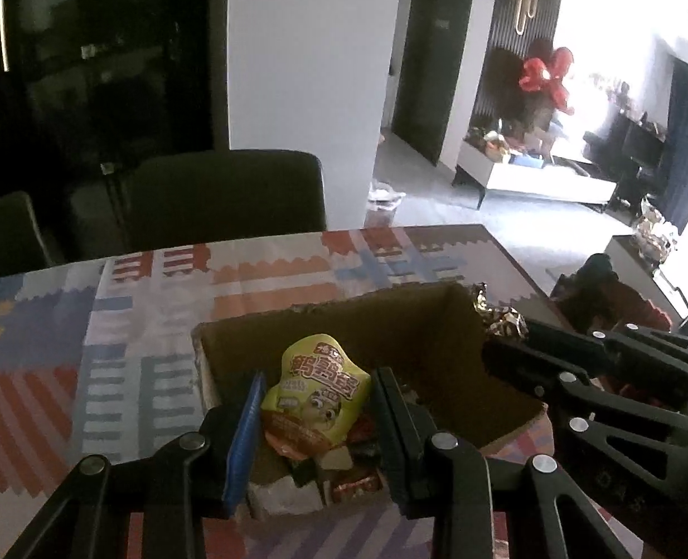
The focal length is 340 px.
I want to know how far the spot at x=571, y=190 is from the camera. Reply in plain English.
The depth of the spot at x=571, y=190 is 2.46 metres.

Does the spot at x=447, y=127 lie farther from the camera than the spot at x=412, y=215?
Yes

In terms of distance to the camera, which is greater: the spot at x=137, y=436 or the spot at x=125, y=293? Reply in plain English.
Of the spot at x=137, y=436 and the spot at x=125, y=293, the one farther from the camera is the spot at x=125, y=293.

Along the viewing direction, how far away is the spot at x=473, y=209? Reply in plain English.
The range from the camera to the spot at x=473, y=209 is 2.29 metres.

distance camera the spot at x=415, y=467
Reply in plain English.
Relative to the camera, the spot at x=415, y=467 sits at a depth of 0.07 metres.

Kindly provide the distance between the spot at x=125, y=293 and the spot at x=447, y=127. Reply in plain English.
Going straight from the spot at x=125, y=293 to the spot at x=447, y=127 covers 2.68 metres.

